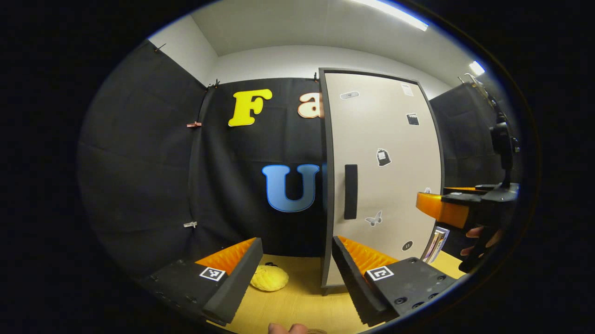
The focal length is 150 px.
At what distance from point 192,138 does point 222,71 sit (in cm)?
70.5

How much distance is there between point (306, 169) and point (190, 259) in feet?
3.037

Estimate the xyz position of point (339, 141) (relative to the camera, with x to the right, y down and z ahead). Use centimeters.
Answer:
(10.2, -7.5, 34.1)

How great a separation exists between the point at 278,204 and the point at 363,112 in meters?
0.691

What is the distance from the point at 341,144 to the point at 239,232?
81.8cm

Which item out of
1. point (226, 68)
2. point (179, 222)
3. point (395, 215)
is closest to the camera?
point (395, 215)

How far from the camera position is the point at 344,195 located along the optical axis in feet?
1.083

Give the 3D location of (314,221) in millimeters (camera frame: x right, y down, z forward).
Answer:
(99, 344, 814)

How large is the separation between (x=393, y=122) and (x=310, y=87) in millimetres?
761

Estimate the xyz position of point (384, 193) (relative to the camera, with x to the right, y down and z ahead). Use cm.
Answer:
(21.2, 6.6, 31.1)

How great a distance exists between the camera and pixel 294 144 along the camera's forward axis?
0.843 m

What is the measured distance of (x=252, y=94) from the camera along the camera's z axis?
0.827 metres

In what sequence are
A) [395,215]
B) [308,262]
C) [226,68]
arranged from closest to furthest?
[395,215], [308,262], [226,68]

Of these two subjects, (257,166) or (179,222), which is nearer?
(179,222)

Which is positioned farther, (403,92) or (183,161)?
(183,161)

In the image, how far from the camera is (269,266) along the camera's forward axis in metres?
0.518

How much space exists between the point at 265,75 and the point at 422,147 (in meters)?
1.068

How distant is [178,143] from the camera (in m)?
0.565

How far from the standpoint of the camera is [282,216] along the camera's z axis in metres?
0.820

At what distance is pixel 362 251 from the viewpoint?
10.2 centimetres

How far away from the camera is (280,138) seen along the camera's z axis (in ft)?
2.752

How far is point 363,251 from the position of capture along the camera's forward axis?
102 millimetres
